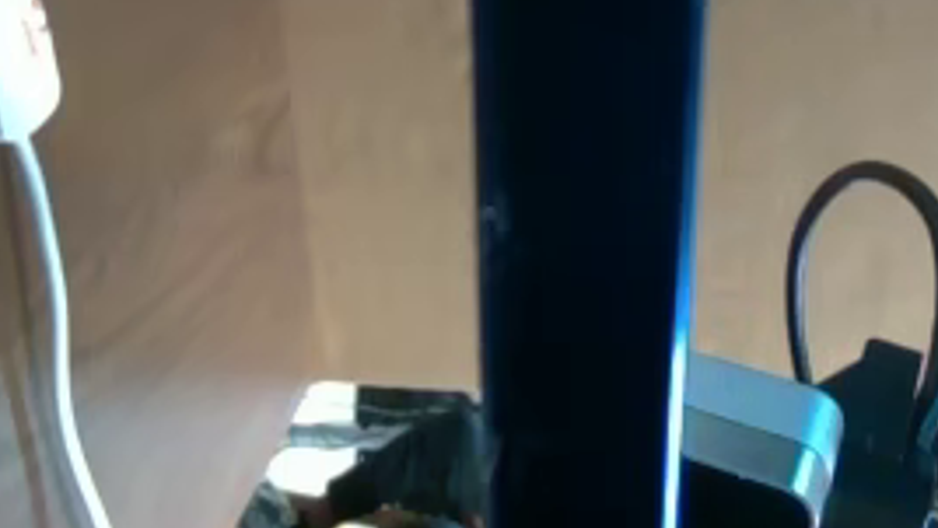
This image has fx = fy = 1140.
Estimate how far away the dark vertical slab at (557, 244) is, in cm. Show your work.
True span ≈ 1.1 cm
Edge pixels: (477, 244), (691, 244)
Span in the image = 691 - 477 = 214 px
Distance from the camera = focal length × true span / span in the image = 1140 × 1.1 / 214 = 5.9 cm
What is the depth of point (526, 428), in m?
0.060
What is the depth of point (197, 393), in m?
0.783
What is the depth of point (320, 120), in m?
0.967
